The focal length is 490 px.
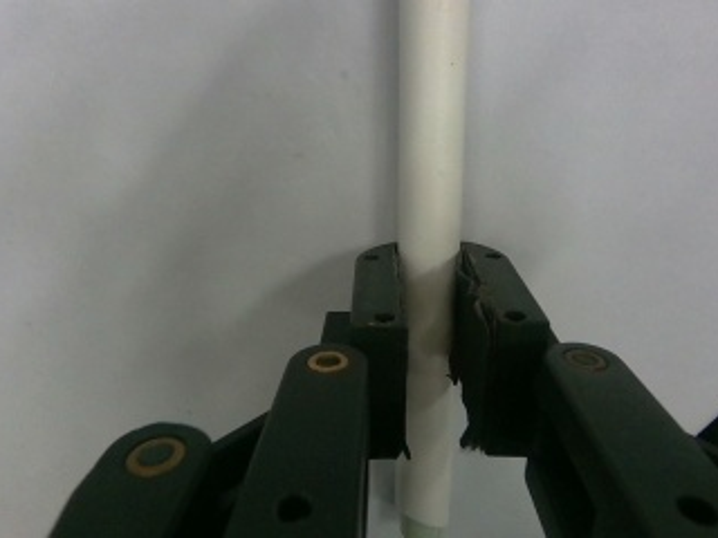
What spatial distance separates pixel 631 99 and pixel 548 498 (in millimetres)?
83

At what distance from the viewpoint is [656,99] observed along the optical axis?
0.101m

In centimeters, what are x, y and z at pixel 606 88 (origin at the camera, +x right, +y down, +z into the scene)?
(5.3, -3.9, 10.1)

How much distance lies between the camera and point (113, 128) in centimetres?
10.8

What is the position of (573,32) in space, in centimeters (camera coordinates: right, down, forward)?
(4.5, -5.0, 9.9)

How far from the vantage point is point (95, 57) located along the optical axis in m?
0.105

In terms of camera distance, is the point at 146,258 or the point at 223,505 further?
the point at 146,258

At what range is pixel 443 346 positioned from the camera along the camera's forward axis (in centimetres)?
9.4

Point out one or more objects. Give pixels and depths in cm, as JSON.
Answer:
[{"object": "tabletop", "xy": [131, 169], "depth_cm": 11.0}, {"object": "thin white plastic stick", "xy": [429, 169], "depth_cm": 8.5}]

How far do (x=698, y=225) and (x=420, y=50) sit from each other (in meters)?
0.077

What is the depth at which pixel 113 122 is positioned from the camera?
10.8 centimetres

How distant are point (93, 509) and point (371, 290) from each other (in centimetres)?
4.7

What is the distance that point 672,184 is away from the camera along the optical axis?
0.106 meters

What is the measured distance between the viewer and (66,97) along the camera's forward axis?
4.21 inches

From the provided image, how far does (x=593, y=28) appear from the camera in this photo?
0.324 ft

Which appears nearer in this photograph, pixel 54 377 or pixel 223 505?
pixel 223 505
